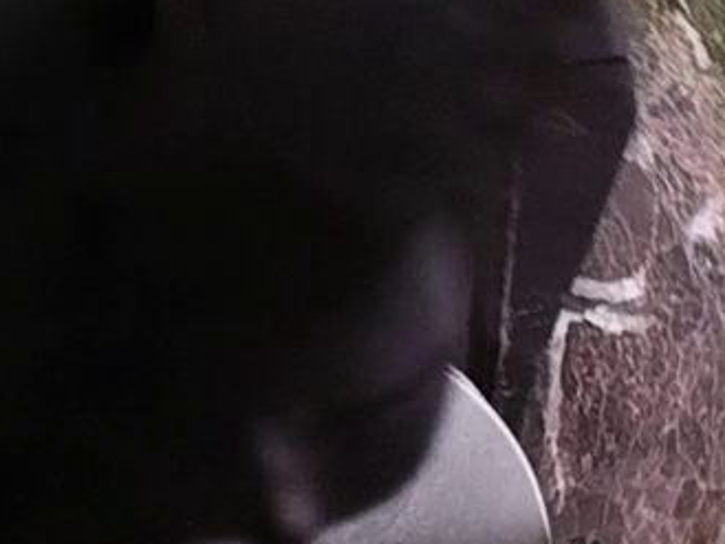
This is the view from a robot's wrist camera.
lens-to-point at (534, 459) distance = 17.1 cm.
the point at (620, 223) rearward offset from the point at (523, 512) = 7.5 cm.
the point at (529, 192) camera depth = 10.3 cm.
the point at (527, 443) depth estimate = 17.1 cm.
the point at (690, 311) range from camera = 17.9 cm.
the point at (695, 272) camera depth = 17.9 cm.
